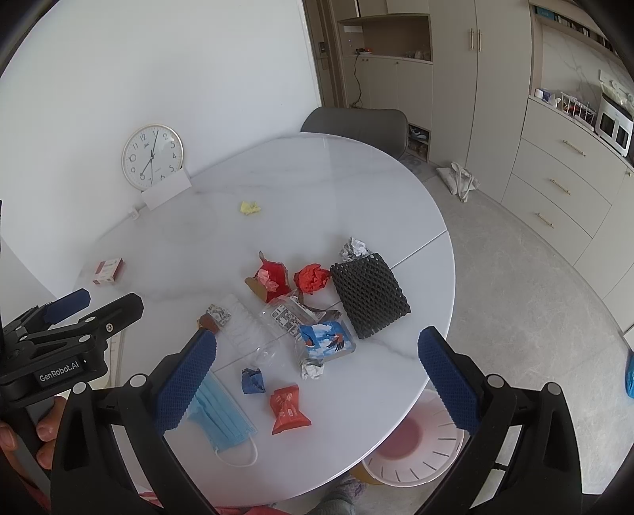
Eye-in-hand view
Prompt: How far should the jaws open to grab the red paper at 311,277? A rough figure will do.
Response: 6 centimeters.

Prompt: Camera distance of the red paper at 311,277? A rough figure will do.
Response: 42 centimeters.

